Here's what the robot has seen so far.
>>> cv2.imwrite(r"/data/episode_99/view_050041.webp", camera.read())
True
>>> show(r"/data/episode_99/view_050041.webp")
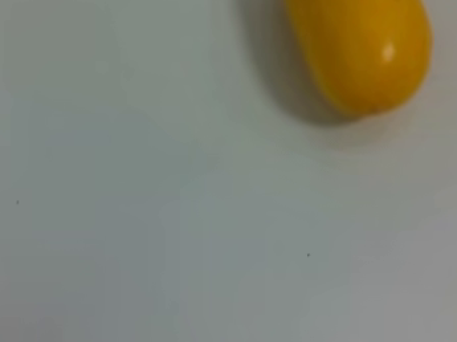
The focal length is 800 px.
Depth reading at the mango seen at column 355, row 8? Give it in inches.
14.1 inches
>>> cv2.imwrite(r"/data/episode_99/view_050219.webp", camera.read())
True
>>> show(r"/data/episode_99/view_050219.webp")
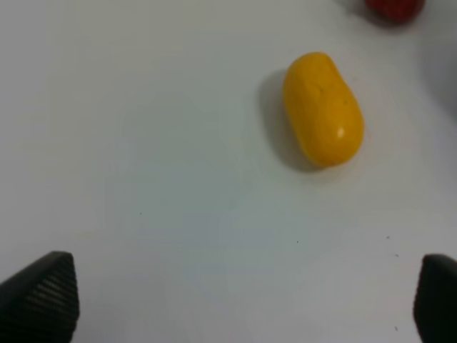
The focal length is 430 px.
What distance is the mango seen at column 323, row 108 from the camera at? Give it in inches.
14.1 inches
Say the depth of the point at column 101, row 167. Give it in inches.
15.3 inches
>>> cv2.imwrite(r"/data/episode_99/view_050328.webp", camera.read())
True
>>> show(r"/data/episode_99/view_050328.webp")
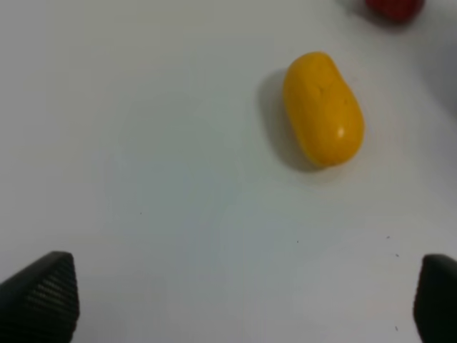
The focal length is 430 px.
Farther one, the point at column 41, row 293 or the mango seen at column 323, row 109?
the mango seen at column 323, row 109
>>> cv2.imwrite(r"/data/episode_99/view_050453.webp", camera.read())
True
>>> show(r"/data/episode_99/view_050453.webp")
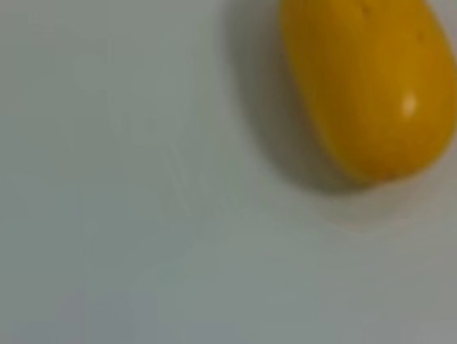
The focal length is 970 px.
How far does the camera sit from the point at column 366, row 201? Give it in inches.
15.6 inches
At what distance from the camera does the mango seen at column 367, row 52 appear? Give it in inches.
14.4 inches
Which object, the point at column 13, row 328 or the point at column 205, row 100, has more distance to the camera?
the point at column 205, row 100
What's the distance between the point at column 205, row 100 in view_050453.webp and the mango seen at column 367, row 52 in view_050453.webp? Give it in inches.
3.2 inches
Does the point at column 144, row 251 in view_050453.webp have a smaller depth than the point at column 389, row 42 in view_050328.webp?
yes
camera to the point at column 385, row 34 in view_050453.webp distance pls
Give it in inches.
14.4 inches
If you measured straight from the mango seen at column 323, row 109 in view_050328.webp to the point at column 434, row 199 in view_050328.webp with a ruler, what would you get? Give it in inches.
5.2 inches
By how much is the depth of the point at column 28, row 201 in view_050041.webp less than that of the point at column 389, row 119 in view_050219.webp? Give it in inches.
2.4 inches
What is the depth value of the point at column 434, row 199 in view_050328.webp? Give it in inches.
15.2 inches
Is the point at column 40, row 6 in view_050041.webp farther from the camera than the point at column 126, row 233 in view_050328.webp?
yes
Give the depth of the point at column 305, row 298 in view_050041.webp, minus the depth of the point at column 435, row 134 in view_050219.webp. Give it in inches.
-2.5 inches
